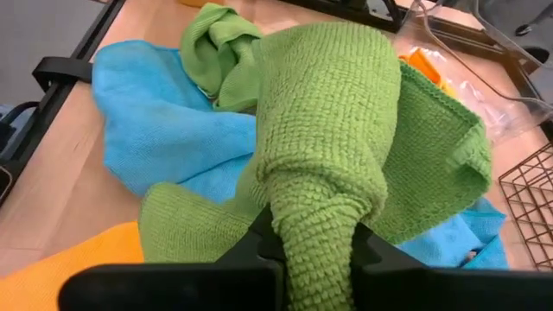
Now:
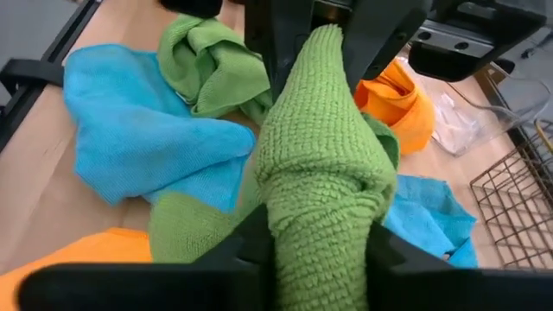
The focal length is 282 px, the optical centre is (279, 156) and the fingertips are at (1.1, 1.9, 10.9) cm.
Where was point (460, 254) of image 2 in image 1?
[487, 251]
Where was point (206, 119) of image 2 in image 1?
[228, 113]
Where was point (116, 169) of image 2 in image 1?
[142, 162]
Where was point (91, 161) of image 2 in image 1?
[118, 154]
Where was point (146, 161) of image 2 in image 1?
[170, 153]
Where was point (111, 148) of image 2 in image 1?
[136, 141]
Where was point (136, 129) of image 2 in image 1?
[160, 123]
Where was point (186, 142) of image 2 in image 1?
[208, 136]
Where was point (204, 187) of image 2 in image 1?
[226, 179]
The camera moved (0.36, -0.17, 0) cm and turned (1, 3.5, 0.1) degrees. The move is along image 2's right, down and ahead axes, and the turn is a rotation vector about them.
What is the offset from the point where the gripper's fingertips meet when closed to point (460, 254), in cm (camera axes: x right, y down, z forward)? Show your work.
In image 1: (487, 251)
Lens distortion: small
With the camera's turn undone = (487, 251) rotated by (-1, -3.5, -0.1) degrees = (463, 252)
Shift in x = 463 - 460 = 3 px, too small to triangulate
Depth by eye ≈ 27.8 cm
Right of the camera ≈ 18.1 cm
Down from the camera ≈ 9.8 cm
From the fingertips = (right, down, depth) - fingertips = (18.1, 9.8, 27.8) - (1.1, 1.9, 10.9) = (17.0, 7.9, 16.9) cm
If I closed now, would that point be between the fingertips? no
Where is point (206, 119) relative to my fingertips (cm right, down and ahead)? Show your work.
In image 1: (228, 113)
Lens distortion: small
With the camera's turn undone = (228, 113) rotated by (-1, -3.5, -0.1) degrees = (210, 118)
Shift in x = 210 - 206 = 4 px, too small to triangulate
Depth by eye ≈ 27.5 cm
Right of the camera = (x - centre x) × depth / focal length = (206 - 279) × 27.5 / 282 = -7.1 cm
Down from the camera = (y - centre y) × depth / focal length = (119 - 156) × 27.5 / 282 = -3.6 cm
From the fingertips = (right, down, depth) - fingertips = (-7.1, -3.6, 27.5) - (1.1, 1.9, 10.9) = (-8.2, -5.5, 16.6) cm
If I closed now, would that point be between the fingertips? no
